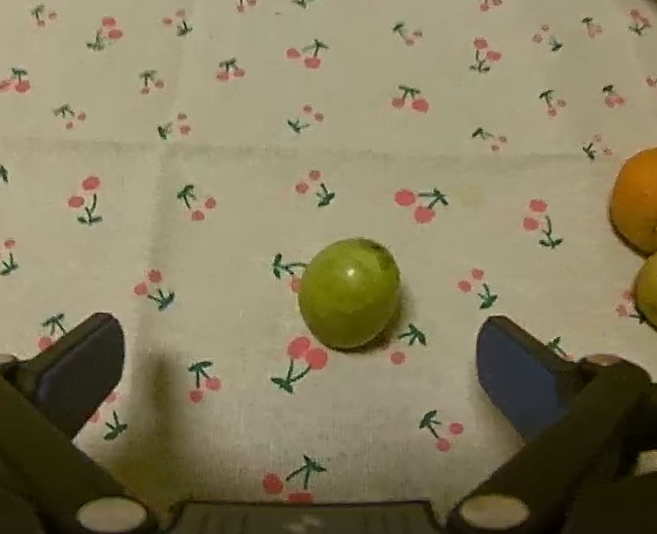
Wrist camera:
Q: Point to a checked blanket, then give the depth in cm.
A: not in frame
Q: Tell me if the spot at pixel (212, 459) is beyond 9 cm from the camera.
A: yes
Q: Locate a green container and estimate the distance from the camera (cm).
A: not visible
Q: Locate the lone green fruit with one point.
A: (348, 306)
